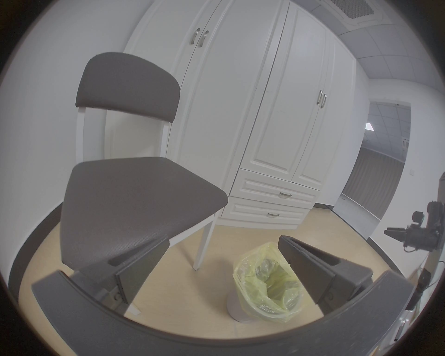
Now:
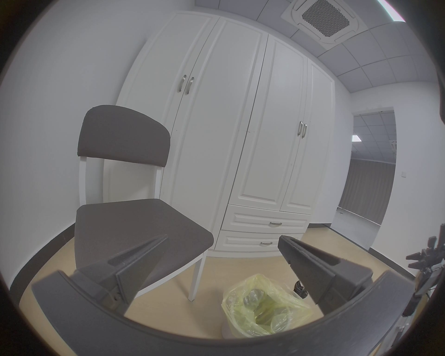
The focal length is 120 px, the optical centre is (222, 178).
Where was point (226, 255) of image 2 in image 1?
[232, 224]
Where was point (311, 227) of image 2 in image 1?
[316, 207]
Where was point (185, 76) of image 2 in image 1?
[198, 29]
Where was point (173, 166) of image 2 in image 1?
[182, 123]
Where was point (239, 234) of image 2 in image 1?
[248, 202]
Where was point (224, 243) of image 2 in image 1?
[231, 210]
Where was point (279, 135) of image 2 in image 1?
[298, 100]
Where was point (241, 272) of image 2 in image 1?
[247, 242]
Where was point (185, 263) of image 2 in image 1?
[197, 221]
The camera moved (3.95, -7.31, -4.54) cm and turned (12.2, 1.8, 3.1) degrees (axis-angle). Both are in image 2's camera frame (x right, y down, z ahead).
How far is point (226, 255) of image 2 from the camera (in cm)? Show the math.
Same point in image 1: (232, 224)
Lens distortion: too large to triangulate
Depth ~ 80.5 cm
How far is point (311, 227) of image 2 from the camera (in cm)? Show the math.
Same point in image 1: (316, 207)
Lens distortion: too large to triangulate
Depth ~ 168.9 cm
